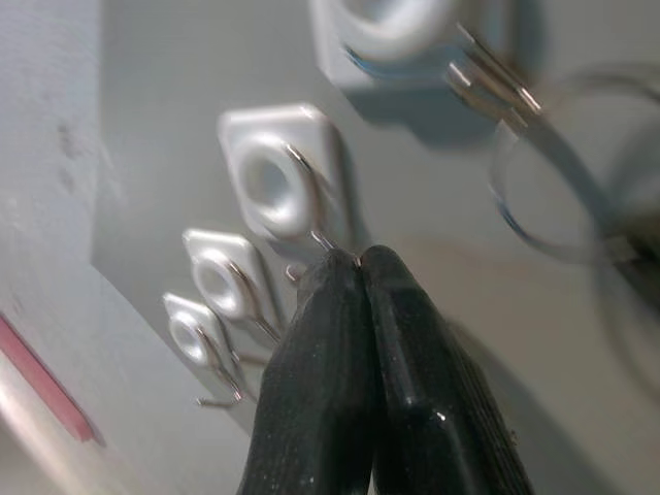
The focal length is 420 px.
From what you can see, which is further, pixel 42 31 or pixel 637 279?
pixel 42 31

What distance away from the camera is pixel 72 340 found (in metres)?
0.397

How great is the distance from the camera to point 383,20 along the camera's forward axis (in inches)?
3.00

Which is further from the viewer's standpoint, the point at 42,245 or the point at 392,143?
the point at 42,245

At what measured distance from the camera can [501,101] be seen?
0.258ft

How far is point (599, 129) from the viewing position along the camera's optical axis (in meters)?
0.075

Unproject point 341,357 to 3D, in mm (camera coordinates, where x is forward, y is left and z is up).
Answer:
(62, -2, -17)

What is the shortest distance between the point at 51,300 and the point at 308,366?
16.39 inches

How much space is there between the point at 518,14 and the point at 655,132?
31 millimetres

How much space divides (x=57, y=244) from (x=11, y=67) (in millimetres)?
128

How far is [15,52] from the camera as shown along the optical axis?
21.8cm

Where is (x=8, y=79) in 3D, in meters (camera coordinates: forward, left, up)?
(0.239, 0.185, 0.094)

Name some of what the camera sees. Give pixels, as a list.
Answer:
- metal key ring (553,196)

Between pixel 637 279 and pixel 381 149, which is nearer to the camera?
pixel 637 279

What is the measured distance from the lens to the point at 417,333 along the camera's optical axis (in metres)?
0.066

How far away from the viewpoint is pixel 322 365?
0.060 metres

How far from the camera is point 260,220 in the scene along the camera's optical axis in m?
0.129

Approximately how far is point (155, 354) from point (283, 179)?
0.652ft
